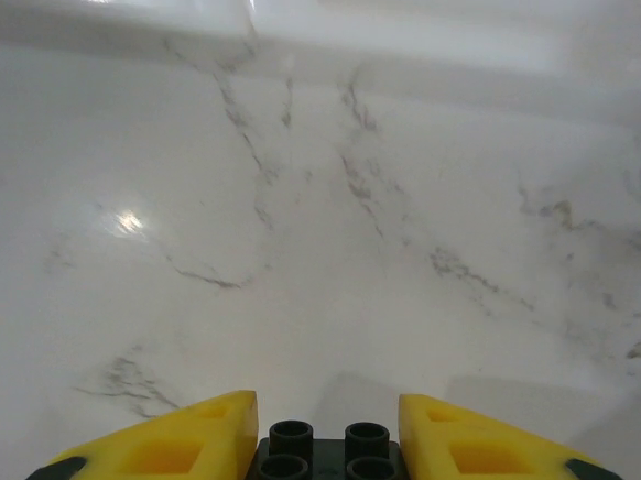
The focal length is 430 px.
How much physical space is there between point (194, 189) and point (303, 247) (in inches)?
1.40

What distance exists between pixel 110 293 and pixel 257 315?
0.04 metres

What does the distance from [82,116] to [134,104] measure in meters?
0.02

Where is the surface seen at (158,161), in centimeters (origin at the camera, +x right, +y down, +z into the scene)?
(-4.7, -2.3, 12.6)

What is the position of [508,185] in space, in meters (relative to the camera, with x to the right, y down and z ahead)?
(0.051, -0.015, 0.117)

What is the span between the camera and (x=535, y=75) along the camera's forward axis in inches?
4.62

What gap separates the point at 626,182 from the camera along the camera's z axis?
114mm

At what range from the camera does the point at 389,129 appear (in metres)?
0.12

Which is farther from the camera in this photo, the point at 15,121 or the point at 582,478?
the point at 15,121

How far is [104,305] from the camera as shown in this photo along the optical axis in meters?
0.12

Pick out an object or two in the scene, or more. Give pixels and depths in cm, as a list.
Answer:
- marble desk [325,202]: 12.1 cm
- black brick [327,457]: 8.6 cm

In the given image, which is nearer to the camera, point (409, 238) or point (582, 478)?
point (582, 478)

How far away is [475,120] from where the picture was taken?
0.12 metres

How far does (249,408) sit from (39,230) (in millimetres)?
88

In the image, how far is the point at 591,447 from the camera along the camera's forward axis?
0.11 metres

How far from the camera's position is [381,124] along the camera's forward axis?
0.12m

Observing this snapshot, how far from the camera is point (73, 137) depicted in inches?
5.06
